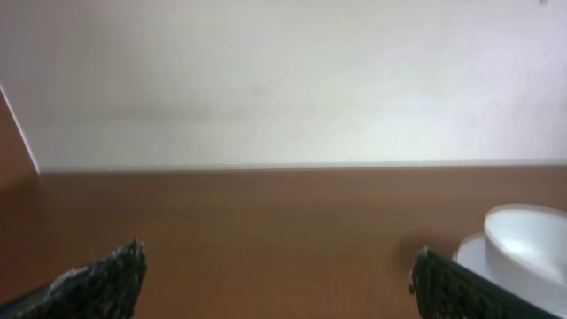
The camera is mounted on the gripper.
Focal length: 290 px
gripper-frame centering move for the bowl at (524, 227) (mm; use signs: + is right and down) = 276, 140
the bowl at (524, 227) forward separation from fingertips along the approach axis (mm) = 188
